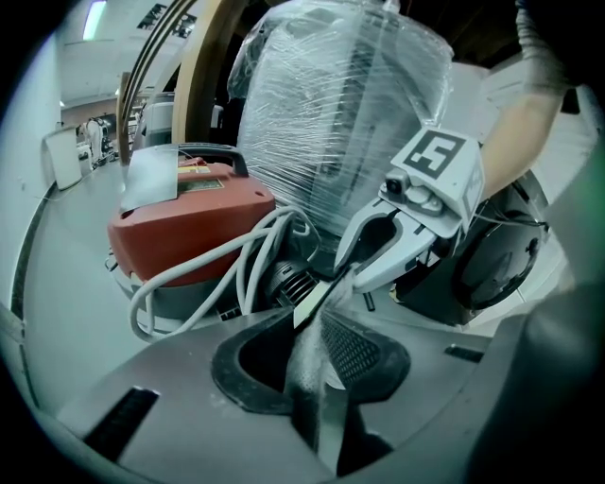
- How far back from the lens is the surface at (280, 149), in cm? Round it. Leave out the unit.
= 37
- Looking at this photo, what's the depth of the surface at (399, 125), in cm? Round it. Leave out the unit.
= 26
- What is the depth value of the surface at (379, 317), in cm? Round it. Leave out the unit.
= 54
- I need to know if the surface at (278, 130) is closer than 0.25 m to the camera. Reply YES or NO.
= NO
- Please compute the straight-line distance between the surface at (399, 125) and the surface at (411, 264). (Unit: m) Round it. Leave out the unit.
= 0.37
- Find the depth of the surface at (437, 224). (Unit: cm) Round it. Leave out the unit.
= 10
